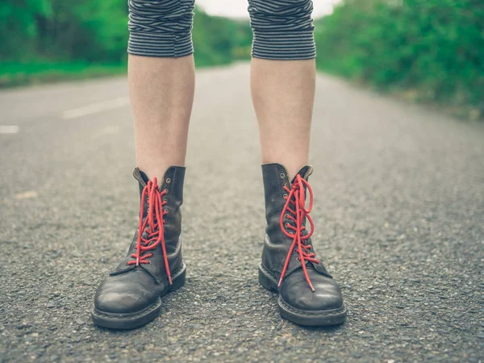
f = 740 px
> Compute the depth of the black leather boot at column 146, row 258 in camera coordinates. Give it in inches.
Somewhere near 46.4 inches.
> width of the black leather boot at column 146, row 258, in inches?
3.7 inches wide.
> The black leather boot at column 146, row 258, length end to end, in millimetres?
That's around 270 millimetres.
